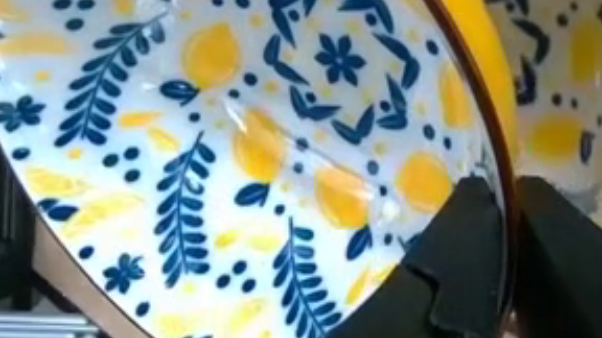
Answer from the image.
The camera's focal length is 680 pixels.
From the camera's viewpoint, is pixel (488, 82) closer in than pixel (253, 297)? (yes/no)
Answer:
Yes
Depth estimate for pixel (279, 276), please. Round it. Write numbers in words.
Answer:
Sixteen centimetres
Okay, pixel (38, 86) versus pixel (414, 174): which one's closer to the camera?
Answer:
Pixel (414, 174)
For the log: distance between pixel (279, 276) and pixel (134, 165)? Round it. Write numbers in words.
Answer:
Four centimetres
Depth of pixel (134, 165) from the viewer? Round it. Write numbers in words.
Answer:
Seventeen centimetres
